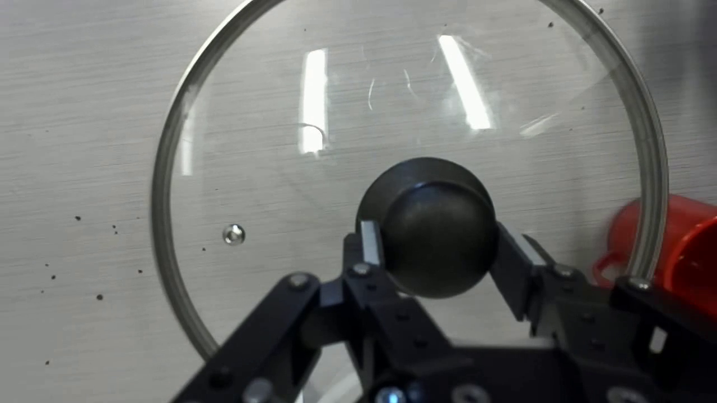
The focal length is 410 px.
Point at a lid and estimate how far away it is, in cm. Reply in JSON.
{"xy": [334, 88], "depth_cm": 33.9}
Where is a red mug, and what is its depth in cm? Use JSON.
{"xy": [685, 273], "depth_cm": 35.1}
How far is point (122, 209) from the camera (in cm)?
36.7
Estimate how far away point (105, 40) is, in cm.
33.3
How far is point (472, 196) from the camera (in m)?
0.155
